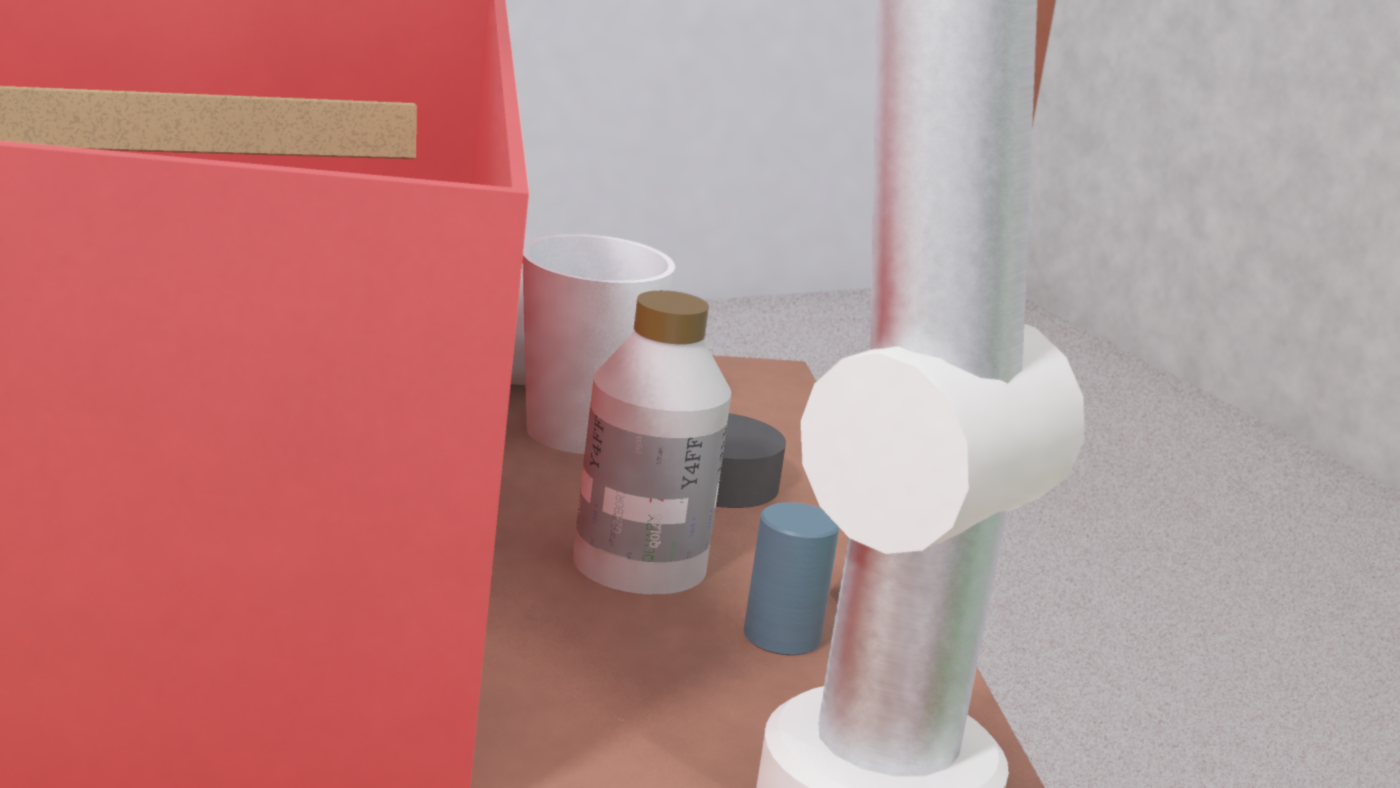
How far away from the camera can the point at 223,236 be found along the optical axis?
0.601 meters

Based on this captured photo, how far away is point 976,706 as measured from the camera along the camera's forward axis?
80.8 cm

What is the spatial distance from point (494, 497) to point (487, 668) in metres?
0.165

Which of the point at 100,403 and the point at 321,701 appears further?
the point at 321,701

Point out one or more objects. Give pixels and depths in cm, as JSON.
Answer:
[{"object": "cup", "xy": [578, 323], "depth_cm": 96.5}]

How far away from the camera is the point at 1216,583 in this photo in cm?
301.5

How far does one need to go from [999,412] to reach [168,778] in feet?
0.956

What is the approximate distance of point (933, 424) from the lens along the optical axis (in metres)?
0.625

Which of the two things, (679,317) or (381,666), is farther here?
(679,317)

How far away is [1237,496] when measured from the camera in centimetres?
335.0

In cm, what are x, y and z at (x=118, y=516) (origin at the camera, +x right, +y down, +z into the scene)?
(-17.8, 3.8, 63.0)

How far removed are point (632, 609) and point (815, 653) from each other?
0.078m

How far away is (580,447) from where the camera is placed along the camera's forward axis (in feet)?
3.266

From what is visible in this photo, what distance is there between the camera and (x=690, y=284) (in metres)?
3.930

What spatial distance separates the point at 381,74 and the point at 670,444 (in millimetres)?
266

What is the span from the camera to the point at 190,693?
0.654m

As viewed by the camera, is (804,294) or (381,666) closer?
(381,666)

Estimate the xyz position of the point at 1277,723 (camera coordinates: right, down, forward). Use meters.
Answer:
(0.739, 0.422, 2.630)
